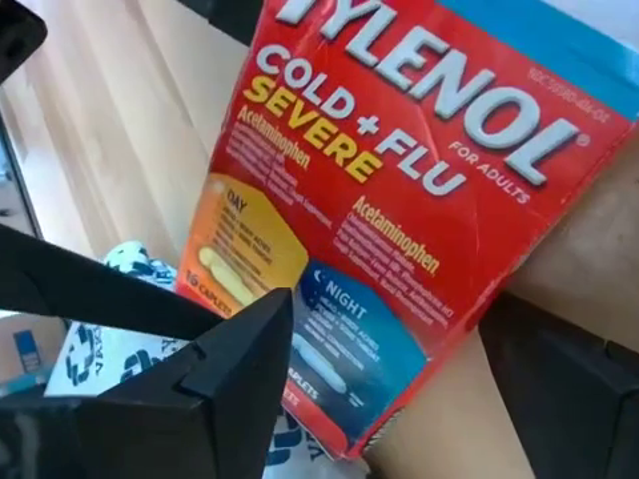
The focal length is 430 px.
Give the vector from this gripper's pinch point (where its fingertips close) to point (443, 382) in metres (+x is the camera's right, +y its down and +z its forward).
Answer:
(0.012, 0.018, 0.002)

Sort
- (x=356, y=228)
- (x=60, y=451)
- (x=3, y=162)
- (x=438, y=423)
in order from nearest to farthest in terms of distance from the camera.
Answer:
1. (x=60, y=451)
2. (x=356, y=228)
3. (x=438, y=423)
4. (x=3, y=162)

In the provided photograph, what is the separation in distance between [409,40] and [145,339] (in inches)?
4.71

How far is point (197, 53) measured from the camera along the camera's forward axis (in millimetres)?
163

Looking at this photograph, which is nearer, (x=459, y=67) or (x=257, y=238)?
(x=459, y=67)

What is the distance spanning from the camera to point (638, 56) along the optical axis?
5.8cm

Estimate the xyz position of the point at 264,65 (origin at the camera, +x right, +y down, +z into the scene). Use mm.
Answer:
(-12, -38, 96)

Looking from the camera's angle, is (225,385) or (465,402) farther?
(465,402)

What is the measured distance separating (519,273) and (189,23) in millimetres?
146

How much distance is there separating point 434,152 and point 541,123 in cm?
1.9

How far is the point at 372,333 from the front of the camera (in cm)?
9.5

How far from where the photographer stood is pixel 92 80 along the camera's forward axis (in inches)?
8.89

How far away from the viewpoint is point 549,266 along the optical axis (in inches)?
3.48

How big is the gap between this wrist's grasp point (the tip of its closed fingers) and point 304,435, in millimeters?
43

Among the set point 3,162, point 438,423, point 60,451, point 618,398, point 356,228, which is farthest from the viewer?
point 3,162

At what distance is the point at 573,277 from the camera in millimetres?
85

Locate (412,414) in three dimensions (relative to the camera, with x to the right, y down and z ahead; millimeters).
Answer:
(26, 48, 117)

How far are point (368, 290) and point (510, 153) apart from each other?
0.133ft

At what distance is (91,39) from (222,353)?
0.212 m

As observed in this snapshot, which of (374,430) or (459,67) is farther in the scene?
(374,430)

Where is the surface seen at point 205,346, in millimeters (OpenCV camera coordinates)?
(-19, 18, 74)

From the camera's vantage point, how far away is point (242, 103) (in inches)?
3.99

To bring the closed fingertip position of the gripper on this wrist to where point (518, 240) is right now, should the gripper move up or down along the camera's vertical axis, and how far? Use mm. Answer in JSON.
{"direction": "up", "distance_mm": 19}

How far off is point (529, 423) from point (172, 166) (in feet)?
0.521

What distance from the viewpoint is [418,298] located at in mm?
87

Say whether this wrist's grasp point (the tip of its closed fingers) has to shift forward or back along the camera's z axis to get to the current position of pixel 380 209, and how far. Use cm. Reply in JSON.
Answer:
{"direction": "back", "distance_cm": 2.0}

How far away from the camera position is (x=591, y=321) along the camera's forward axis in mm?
84
